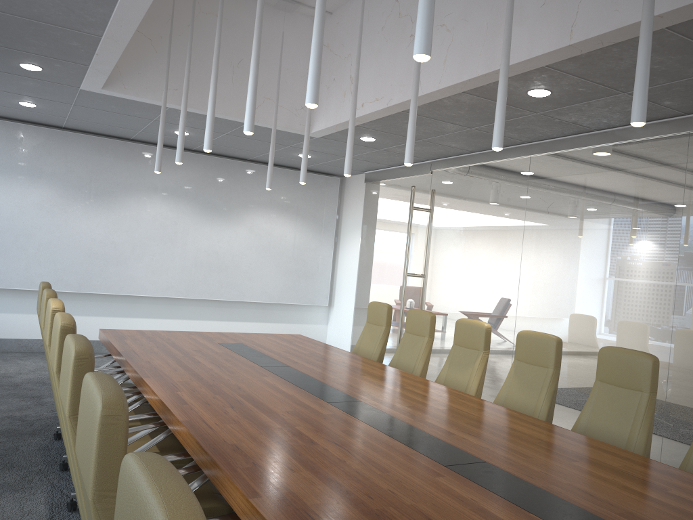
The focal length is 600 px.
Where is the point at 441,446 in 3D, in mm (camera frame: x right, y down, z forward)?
(500, 981, 3158)

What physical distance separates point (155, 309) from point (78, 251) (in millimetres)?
1581

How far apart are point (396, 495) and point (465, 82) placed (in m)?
3.91

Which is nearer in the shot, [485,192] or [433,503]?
[433,503]

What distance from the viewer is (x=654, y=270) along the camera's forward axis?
5854 millimetres

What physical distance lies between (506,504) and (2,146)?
354 inches

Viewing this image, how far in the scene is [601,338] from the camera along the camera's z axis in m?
6.31

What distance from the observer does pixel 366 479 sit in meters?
2.57

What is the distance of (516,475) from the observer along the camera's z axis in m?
2.80

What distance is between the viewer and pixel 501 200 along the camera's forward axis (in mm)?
7792

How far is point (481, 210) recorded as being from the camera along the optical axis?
26.6 feet

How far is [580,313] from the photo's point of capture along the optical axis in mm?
6573

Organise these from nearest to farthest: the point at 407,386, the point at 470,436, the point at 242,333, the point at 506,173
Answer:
1. the point at 470,436
2. the point at 407,386
3. the point at 242,333
4. the point at 506,173

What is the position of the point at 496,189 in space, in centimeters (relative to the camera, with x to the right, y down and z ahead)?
(197, -93, 790)

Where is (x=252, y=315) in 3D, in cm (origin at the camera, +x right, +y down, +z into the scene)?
(-173, 101, 1102)

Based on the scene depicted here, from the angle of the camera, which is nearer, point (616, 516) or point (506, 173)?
point (616, 516)

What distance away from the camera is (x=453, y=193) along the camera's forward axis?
8.67 metres

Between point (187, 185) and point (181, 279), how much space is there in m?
1.60

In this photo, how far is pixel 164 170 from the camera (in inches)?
392

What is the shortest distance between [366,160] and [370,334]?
147 inches

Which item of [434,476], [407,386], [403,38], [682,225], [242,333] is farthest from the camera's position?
[242,333]

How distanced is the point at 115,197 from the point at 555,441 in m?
8.13

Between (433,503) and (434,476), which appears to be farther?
(434,476)
